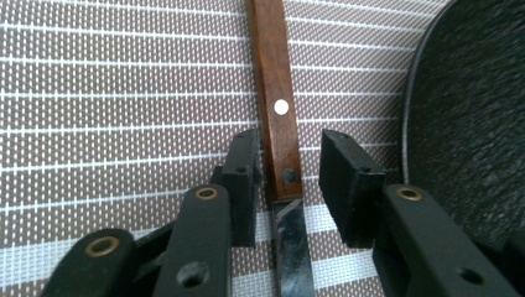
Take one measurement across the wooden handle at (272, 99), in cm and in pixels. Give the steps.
Real size ≈ 1.2 cm
Edge pixels: (260, 101), (292, 97)
Size in pixels = √((292 − 260)² + (101 − 97)²) = 32 px
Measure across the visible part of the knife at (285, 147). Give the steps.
Real size ≈ 1.2 cm
Edge pixels: (264, 150), (297, 146)
Size in pixels = √((297 − 264)² + (150 − 146)²) = 33 px
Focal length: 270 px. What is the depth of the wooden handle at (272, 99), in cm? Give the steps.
Depth = focal length × real size ÷ size in pixels = 270 × 1.2 ÷ 32 = 10.1 cm
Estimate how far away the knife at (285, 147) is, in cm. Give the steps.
Depth = focal length × real size ÷ size in pixels = 270 × 1.2 ÷ 33 = 9.8 cm
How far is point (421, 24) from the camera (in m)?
0.152
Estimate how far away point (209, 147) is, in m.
0.107
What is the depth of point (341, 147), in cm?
8.3
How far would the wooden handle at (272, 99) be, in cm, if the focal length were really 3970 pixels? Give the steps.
Depth = focal length × real size ÷ size in pixels = 3970 × 1.2 ÷ 32 = 148.9 cm
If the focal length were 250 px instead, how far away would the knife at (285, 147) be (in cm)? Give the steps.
Depth = focal length × real size ÷ size in pixels = 250 × 1.2 ÷ 33 = 9.1 cm
